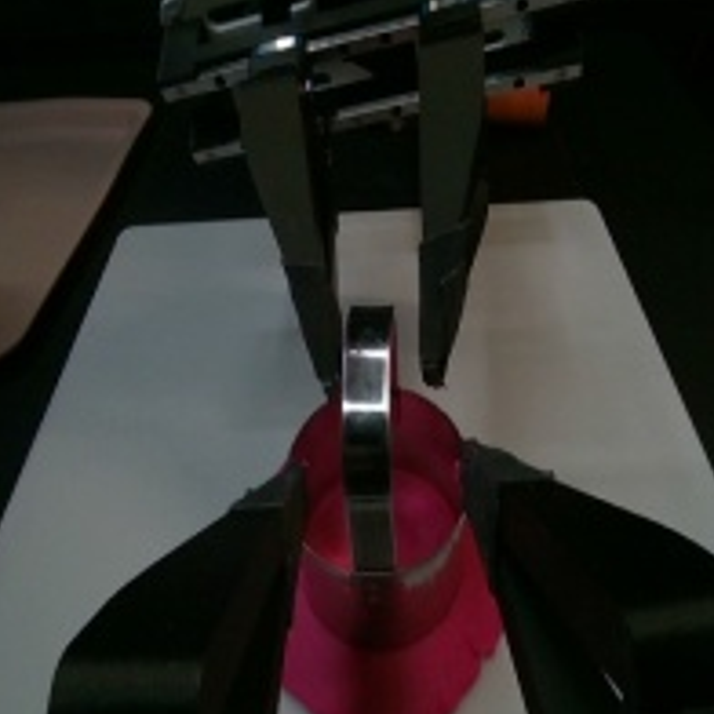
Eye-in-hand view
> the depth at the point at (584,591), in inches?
Looks like 3.2 inches.
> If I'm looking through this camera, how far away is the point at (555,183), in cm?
The point at (555,183) sits about 32.3 centimeters away.
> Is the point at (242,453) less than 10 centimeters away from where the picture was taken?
nope
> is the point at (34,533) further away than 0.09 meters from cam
yep
